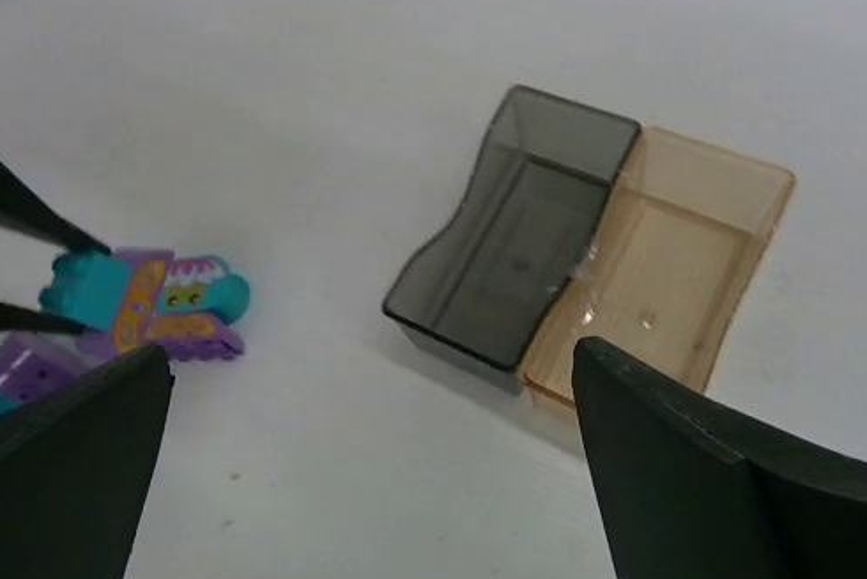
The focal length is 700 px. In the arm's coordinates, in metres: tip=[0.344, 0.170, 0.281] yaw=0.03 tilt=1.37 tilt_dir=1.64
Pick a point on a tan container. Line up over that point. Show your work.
Tan container: pixel (721, 158)
Where the gripper would land: (492, 523)
Error right in the image ≈ 0.140 m
Error up in the image ≈ 0.165 m
Image right, in the arm's axes = (cos(yaw), sin(yaw)) = (cos(0.03), sin(0.03)) = (1.000, 0.030)
Image up, in the arm's axes = (-sin(yaw), cos(yaw)) = (-0.030, 1.000)
Move = error right × image right + error up × image up = 0.140 × (1.000, 0.030) + 0.165 × (-0.030, 1.000) = (0.135, 0.169) m
Target = tip + move = (0.344, 0.170) + (0.135, 0.169) = (0.479, 0.339) m
Length of the move = √(0.135² + 0.169²) = 0.216 m
Lined up to begin with (within 0.02 m)? 0.216 ≥ 0.02, so no
